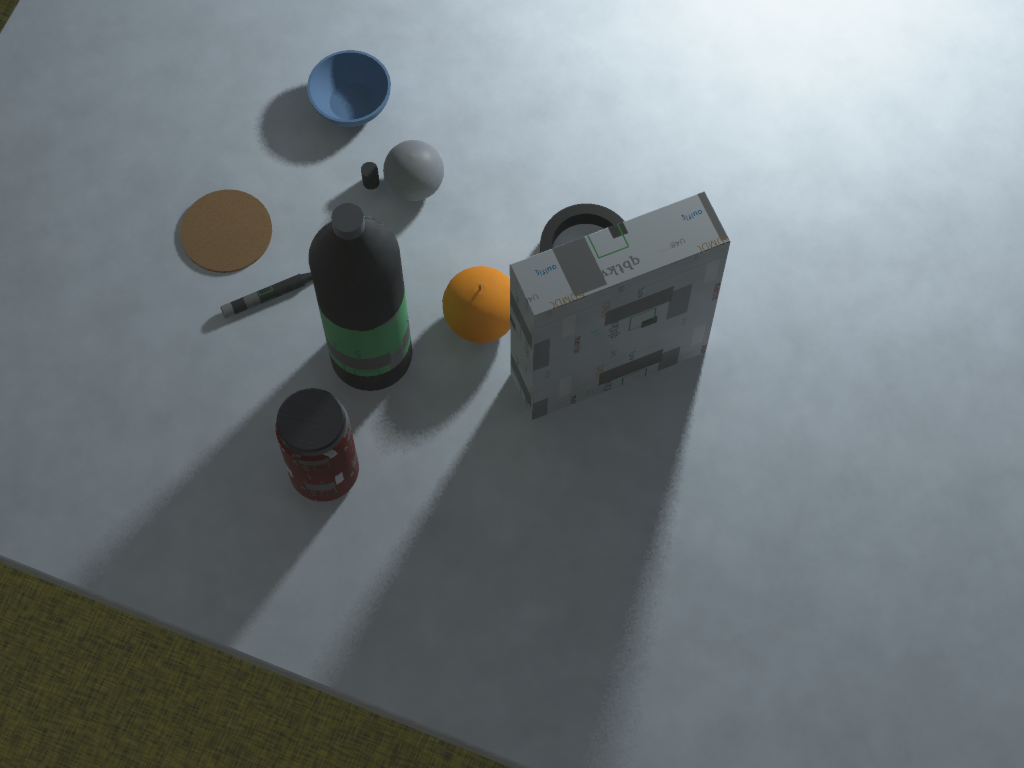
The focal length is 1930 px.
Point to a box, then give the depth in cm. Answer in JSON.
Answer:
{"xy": [615, 304], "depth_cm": 184.0}

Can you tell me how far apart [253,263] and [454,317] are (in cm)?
24.6

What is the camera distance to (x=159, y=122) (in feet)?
7.12

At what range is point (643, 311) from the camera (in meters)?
1.88

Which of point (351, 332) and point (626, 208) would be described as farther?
point (626, 208)

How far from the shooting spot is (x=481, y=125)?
7.107ft

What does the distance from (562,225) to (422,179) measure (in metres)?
0.16

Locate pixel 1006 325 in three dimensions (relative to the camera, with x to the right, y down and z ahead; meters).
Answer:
(0.531, -0.063, 2.069)

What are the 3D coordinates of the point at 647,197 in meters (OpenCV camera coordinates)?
(0.150, -0.206, 2.130)

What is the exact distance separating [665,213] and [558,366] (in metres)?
0.20

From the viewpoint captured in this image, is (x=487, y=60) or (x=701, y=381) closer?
(x=701, y=381)

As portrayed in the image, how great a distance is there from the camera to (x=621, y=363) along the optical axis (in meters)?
1.99

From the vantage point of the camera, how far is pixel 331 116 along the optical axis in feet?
7.09

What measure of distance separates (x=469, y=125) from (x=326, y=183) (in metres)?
0.17

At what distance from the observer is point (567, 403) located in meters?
2.03

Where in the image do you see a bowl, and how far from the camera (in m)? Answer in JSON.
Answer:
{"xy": [349, 88], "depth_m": 2.181}

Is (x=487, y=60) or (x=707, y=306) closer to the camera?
(x=707, y=306)

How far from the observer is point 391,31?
2.21 m

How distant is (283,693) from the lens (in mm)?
2696
